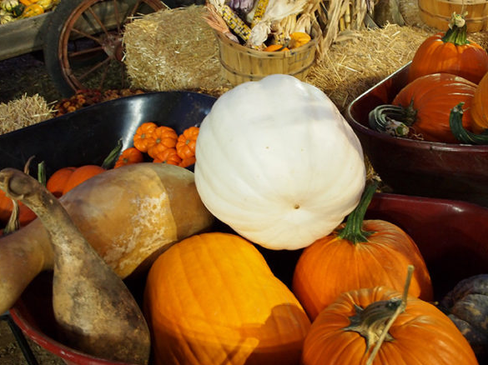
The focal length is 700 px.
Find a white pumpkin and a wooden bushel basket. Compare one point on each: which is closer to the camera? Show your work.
White pumpkin: at (278, 162), depth ≈ 146.6 cm
Wooden bushel basket: at (263, 61), depth ≈ 278.5 cm
Comparison: 146.6 < 278.5
Closer: white pumpkin
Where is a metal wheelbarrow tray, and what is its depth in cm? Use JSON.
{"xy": [470, 165], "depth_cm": 180.4}
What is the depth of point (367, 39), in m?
3.31
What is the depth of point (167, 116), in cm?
264.5
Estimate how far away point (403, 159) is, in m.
1.89
